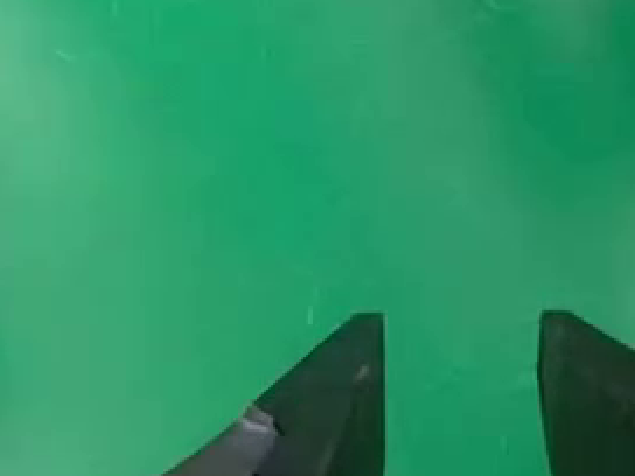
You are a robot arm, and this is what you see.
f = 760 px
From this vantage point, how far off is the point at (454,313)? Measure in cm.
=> 27.4 centimetres
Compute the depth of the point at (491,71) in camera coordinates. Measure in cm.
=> 29.0 centimetres
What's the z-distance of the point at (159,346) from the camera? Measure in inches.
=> 12.3 inches
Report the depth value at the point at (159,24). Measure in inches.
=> 13.8 inches
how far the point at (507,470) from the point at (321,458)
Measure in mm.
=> 209 millimetres
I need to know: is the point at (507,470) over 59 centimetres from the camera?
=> no
